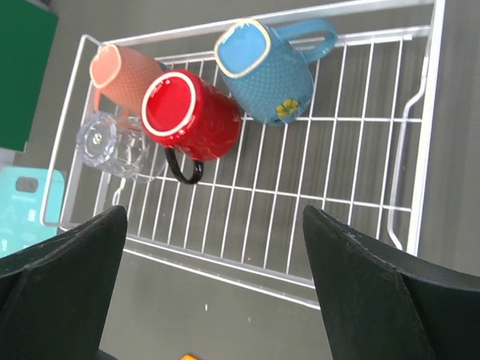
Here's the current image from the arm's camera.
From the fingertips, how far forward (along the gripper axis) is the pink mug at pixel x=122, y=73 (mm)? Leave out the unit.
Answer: 229
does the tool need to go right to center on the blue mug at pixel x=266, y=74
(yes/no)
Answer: Yes.
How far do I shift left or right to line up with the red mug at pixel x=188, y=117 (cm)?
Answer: left by 2.9
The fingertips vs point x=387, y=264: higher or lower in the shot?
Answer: Higher.
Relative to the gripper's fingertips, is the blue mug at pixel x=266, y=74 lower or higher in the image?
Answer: Higher.
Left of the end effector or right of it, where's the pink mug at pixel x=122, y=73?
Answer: left
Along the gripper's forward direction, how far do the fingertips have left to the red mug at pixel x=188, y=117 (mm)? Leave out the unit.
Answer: 160
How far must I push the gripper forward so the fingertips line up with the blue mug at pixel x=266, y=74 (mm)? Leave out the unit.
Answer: 159
